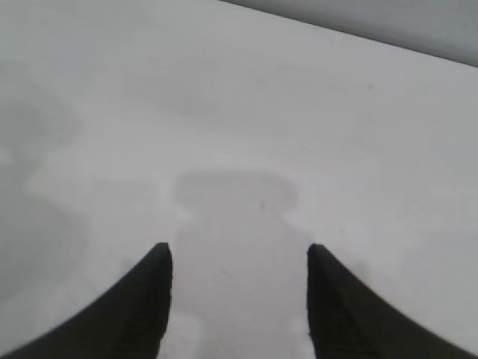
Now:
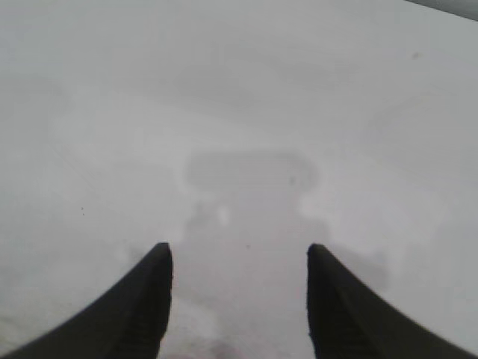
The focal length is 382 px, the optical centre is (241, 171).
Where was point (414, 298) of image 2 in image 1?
hidden
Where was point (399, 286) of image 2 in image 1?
hidden
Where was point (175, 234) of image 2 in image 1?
hidden
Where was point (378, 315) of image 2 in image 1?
on the gripper
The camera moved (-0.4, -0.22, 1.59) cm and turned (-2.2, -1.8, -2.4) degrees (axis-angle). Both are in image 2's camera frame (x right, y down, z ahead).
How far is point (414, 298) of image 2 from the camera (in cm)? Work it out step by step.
Same point in image 1: hidden, so can't triangulate
Estimated depth: about 26.1 cm
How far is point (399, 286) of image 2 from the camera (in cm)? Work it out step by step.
Same point in image 1: hidden, so can't triangulate
Estimated depth: about 26.3 cm
